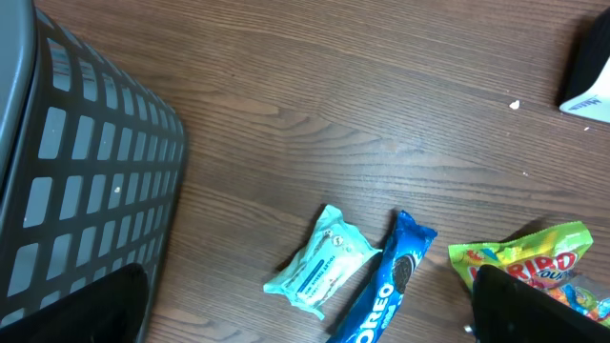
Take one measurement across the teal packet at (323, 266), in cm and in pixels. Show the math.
Real span ≈ 11.6 cm
Edge pixels: (293, 305), (355, 226)
Span in the image = √((355 − 293)² + (305 − 226)²) = 100 px
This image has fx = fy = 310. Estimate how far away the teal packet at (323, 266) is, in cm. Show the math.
Distance from the camera = focal length × real span / span in the image = 310 × 11.6 / 100 = 36.0 cm
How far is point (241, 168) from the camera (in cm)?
39.4
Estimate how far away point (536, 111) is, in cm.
37.9
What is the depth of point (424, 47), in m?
0.384
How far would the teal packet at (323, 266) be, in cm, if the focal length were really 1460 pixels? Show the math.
Distance from the camera = focal length × real span / span in the image = 1460 × 11.6 / 100 = 169.4 cm
